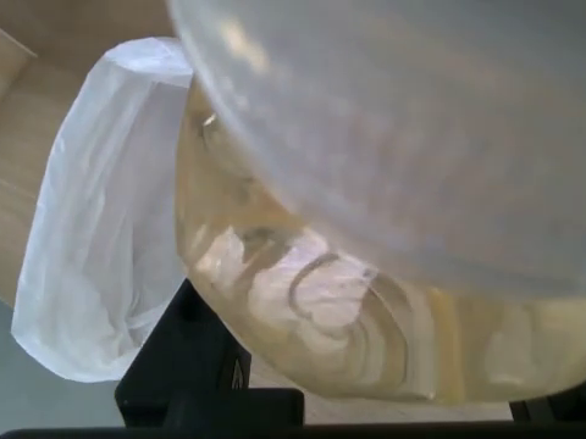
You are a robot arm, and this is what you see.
What's the depth of the bag at (98, 255) in this frame?
=> ~42 cm
What's the depth of the surface at (53, 198) in this frame?
=> ~38 cm
What's the depth of the surface at (98, 23) in this frame?
=> ~65 cm
